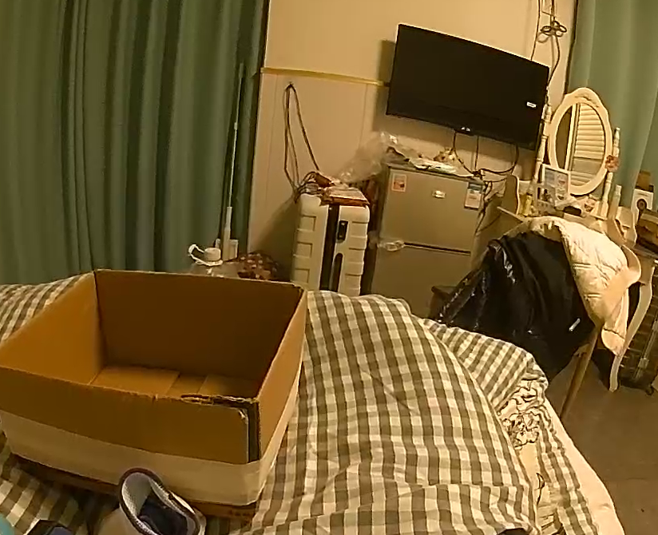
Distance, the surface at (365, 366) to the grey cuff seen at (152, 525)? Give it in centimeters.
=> 26.2 centimeters
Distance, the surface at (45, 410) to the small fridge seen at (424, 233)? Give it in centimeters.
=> 175.0 centimeters
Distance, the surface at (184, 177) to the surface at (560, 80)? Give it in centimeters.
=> 186.2 centimeters
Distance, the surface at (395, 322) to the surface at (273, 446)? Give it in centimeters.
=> 20.2 centimeters
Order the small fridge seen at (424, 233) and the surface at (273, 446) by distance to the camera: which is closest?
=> The surface at (273, 446)
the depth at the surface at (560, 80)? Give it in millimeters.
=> 2109 millimeters
